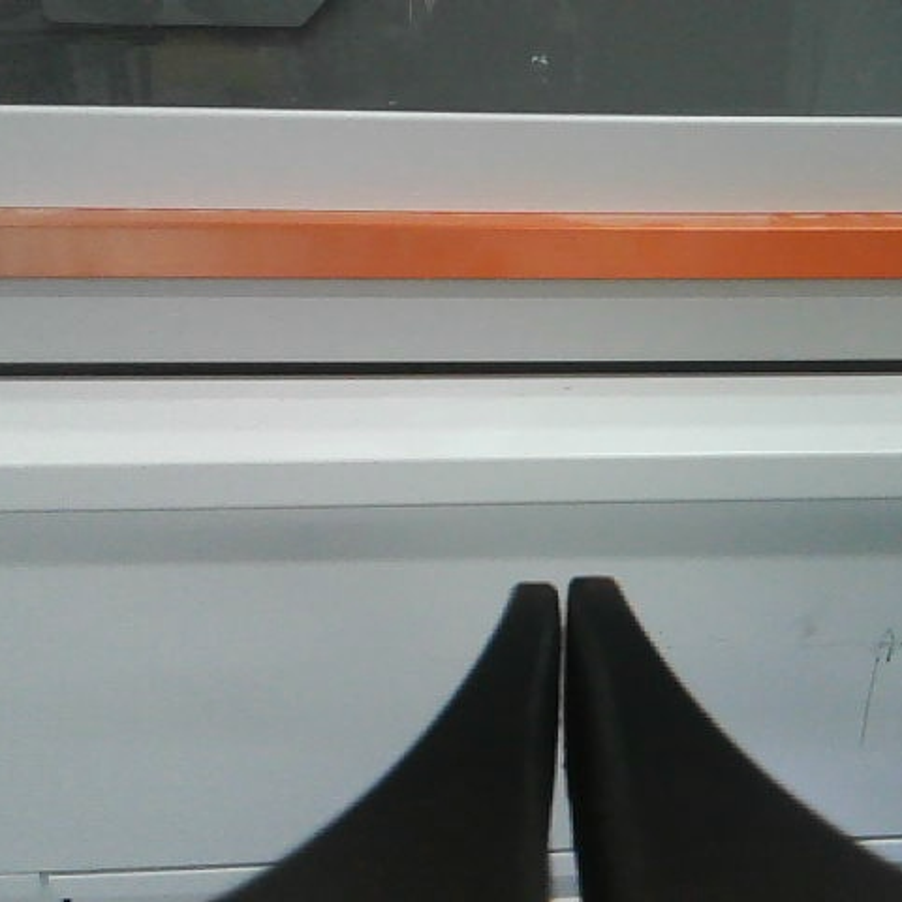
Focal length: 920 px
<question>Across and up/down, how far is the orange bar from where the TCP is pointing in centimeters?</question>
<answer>Left by 18.7 centimetres, then up by 0.4 centimetres</answer>
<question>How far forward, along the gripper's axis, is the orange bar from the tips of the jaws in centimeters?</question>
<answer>23.3 centimetres</answer>
